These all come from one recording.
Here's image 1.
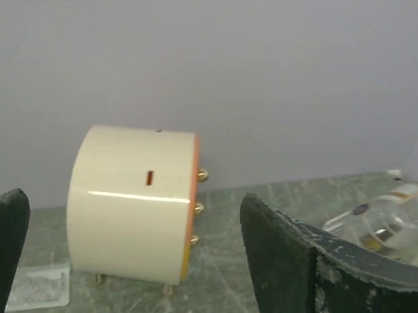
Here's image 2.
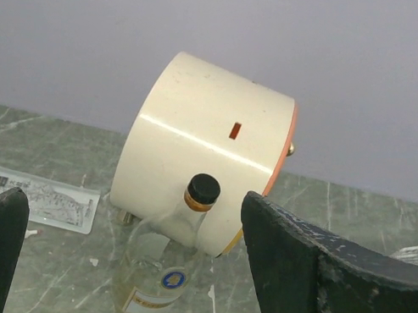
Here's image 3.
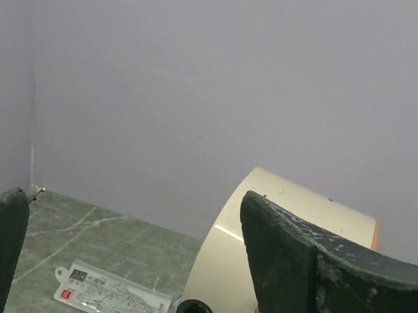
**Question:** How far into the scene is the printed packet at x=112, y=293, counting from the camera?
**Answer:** 575 millimeters

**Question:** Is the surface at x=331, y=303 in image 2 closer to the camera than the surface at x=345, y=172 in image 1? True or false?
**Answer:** true

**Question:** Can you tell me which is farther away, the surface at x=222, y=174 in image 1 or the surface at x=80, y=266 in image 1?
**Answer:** the surface at x=222, y=174 in image 1

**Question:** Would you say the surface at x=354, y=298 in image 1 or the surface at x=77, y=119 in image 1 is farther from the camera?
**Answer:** the surface at x=77, y=119 in image 1

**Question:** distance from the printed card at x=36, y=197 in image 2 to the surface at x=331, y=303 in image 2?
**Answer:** 530 millimeters

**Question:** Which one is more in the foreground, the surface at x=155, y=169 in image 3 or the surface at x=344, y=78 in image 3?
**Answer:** the surface at x=344, y=78 in image 3

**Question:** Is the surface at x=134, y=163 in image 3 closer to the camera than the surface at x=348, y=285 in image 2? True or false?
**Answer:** false

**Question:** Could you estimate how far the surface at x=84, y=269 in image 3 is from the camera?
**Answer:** 596 millimeters

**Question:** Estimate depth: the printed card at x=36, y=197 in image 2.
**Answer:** 528 millimeters

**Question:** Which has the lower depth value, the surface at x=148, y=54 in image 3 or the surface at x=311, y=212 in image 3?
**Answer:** the surface at x=311, y=212 in image 3

